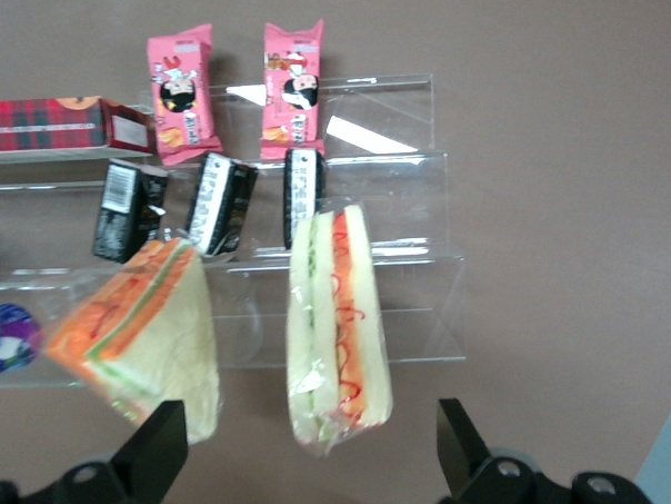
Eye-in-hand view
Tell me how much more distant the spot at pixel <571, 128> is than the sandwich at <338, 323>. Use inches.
about 7.5 inches
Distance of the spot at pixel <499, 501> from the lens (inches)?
about 3.3 inches
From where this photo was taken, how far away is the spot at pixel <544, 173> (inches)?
about 17.1 inches
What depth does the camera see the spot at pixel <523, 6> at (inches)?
about 16.6 inches
